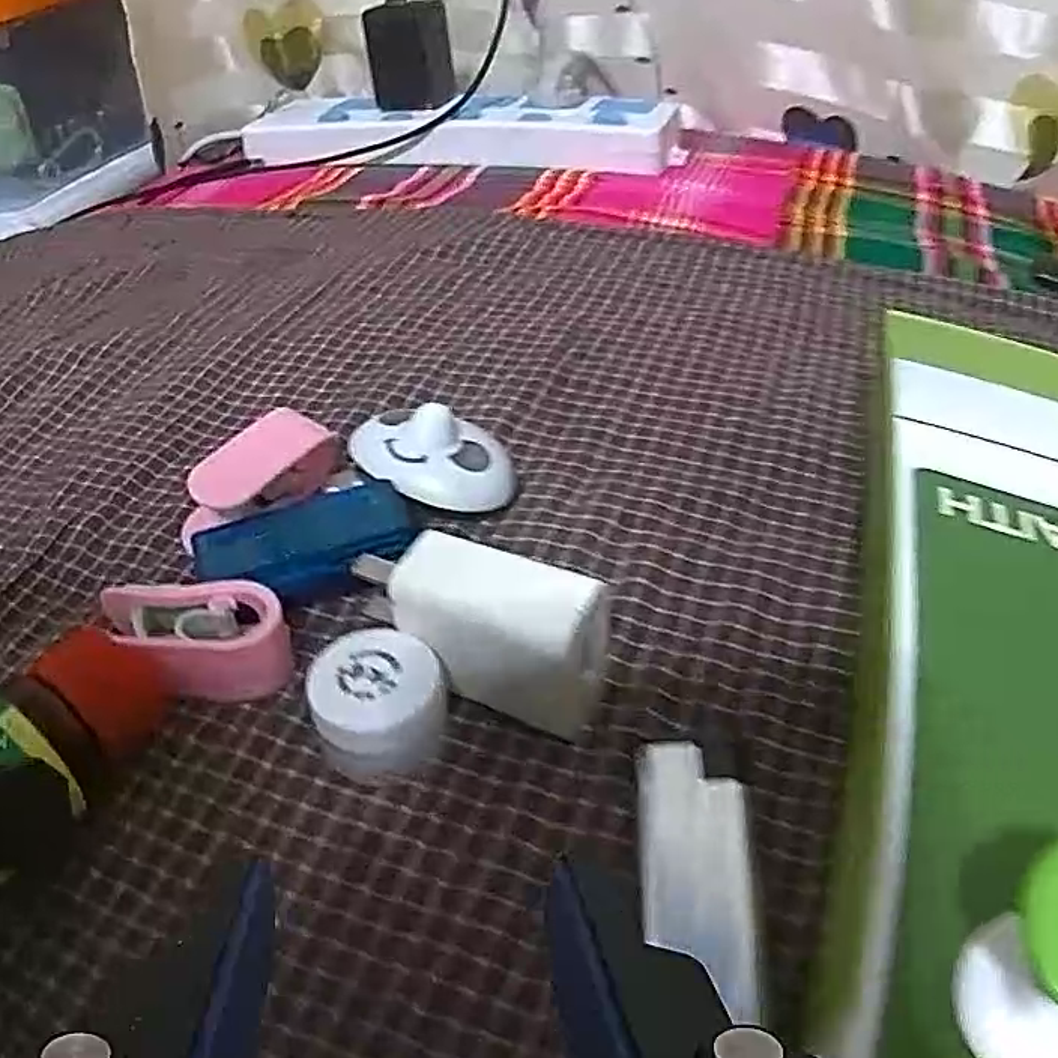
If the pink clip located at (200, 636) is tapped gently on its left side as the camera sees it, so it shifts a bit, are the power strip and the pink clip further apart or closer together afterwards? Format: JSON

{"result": "closer together"}

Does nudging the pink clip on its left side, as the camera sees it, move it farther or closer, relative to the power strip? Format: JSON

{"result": "closer"}

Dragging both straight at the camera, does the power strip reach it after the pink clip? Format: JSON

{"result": "yes"}

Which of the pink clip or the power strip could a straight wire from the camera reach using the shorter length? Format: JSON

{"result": "the pink clip"}

